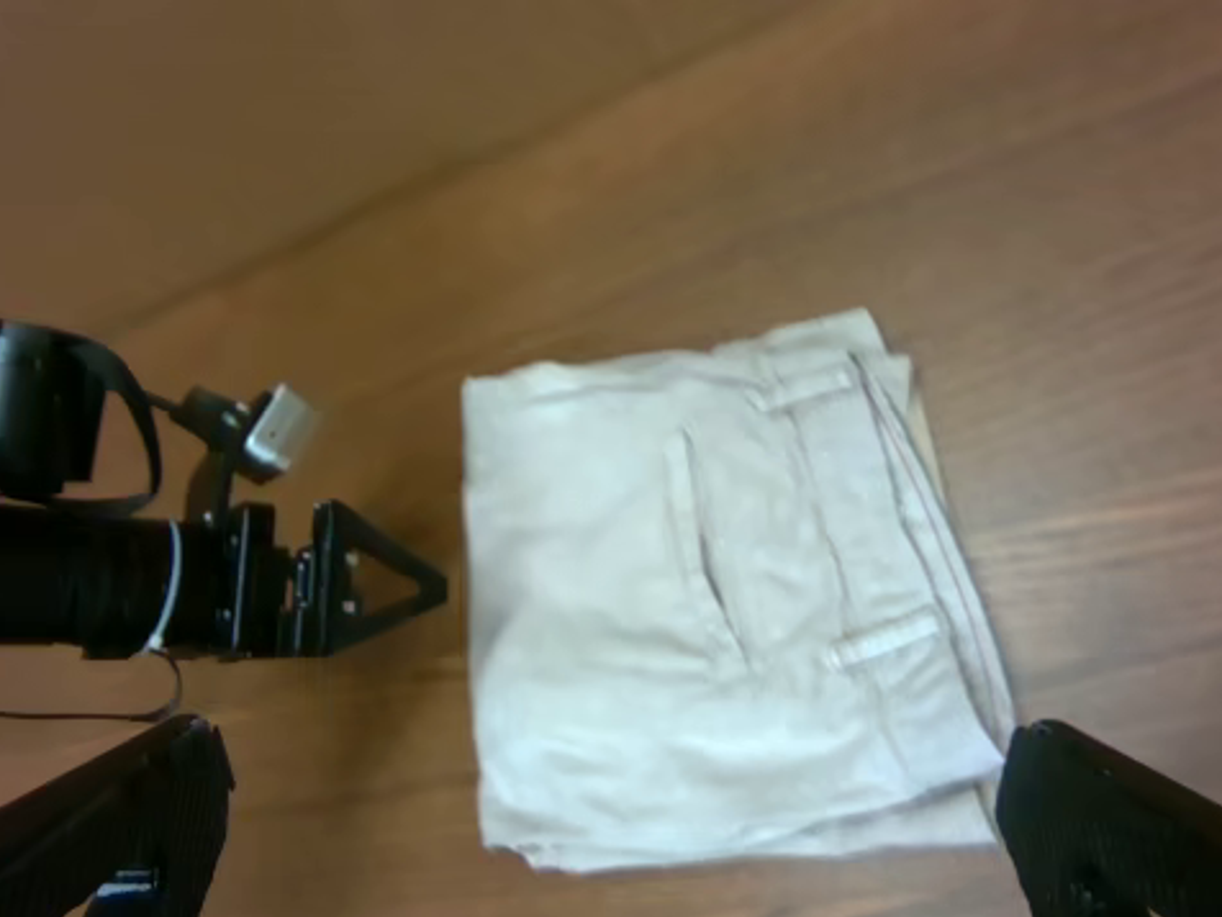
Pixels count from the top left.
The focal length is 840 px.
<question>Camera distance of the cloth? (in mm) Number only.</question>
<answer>411</answer>
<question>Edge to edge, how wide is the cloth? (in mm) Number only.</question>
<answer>279</answer>
